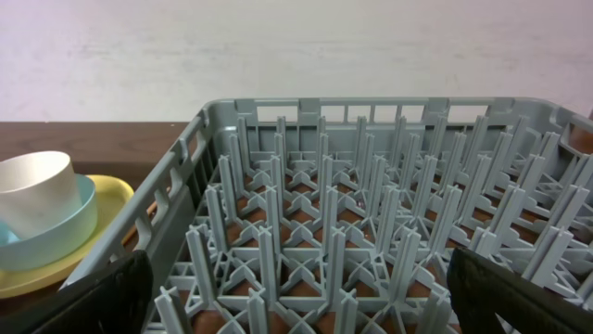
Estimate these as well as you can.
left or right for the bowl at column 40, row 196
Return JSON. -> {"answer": "left"}
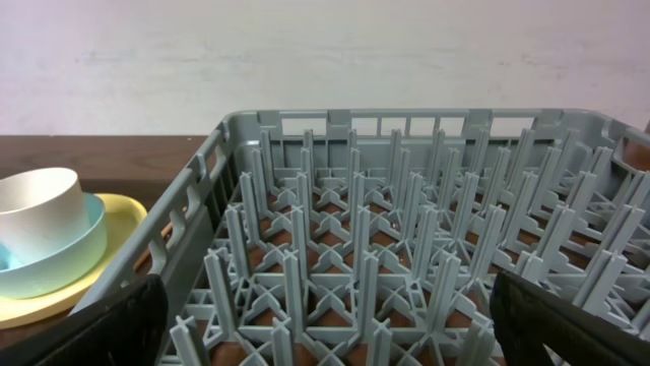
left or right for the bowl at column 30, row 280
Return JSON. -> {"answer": "left"}
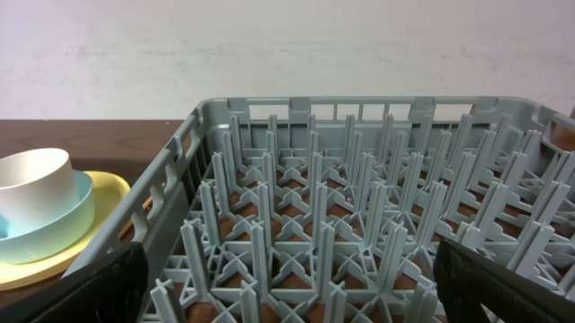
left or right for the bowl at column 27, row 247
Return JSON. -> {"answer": "left"}
